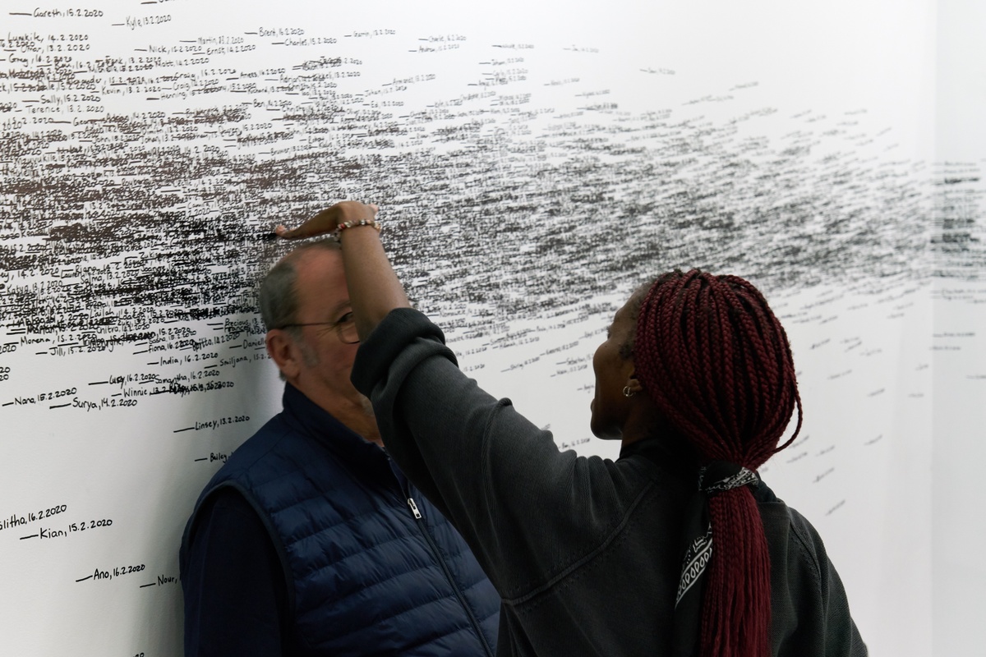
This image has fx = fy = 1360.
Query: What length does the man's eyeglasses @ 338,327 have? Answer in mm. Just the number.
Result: 130
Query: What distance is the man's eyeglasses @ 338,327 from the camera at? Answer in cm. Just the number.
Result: 222.6
